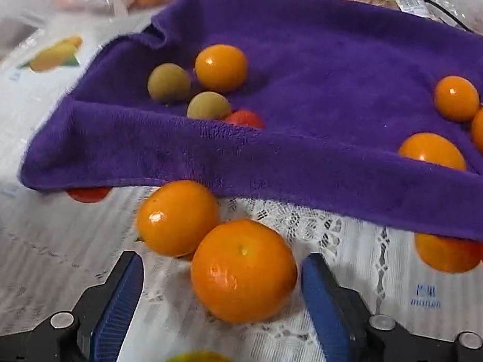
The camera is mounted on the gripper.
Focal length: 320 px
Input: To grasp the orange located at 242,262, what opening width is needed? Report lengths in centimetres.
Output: 3.8 centimetres
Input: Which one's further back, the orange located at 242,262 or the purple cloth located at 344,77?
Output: the purple cloth
